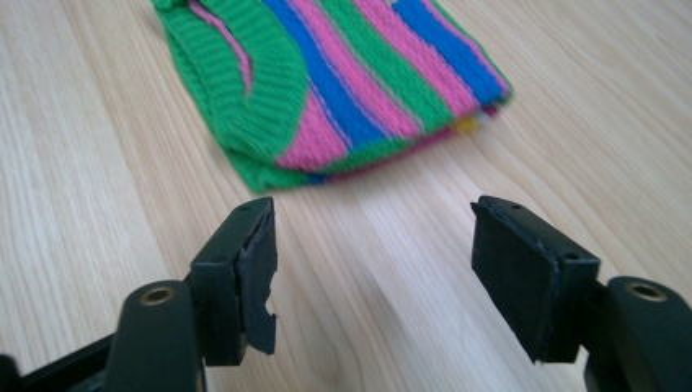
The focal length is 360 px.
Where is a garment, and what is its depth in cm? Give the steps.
Location: (332, 82)
Edges: (193, 95), (510, 95)
Size in pixels = 510 - 193 = 317 px
True size ≈ 15.2 cm
Distance = focal length × true size / size in pixels = 360 × 15.2 / 317 = 17.3 cm
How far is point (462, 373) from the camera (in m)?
0.128
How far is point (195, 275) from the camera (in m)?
0.067
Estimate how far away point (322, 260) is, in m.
0.137
